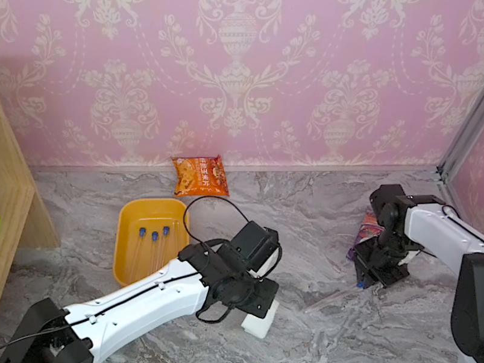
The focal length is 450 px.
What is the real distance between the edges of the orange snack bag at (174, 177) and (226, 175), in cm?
13.9
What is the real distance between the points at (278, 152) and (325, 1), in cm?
41.4
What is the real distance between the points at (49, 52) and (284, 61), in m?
0.53
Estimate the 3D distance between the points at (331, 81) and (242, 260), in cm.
59.8
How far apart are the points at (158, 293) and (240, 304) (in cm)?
22.8
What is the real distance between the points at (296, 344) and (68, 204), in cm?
66.3
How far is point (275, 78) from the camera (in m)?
1.04
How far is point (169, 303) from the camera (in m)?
0.54
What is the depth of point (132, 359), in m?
0.90
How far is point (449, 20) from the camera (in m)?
0.94
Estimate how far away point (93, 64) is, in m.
1.03
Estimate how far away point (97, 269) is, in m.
1.04
